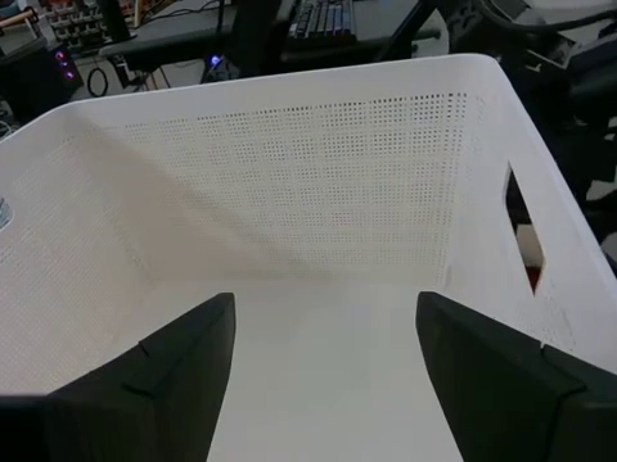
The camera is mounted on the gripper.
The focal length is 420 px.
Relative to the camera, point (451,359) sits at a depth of 0.088 meters.
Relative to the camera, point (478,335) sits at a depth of 0.079 meters.
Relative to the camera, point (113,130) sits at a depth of 0.348 meters.
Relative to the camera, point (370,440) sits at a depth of 0.292 meters.
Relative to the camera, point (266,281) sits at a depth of 0.425 meters.
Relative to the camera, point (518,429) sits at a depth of 0.068 meters.
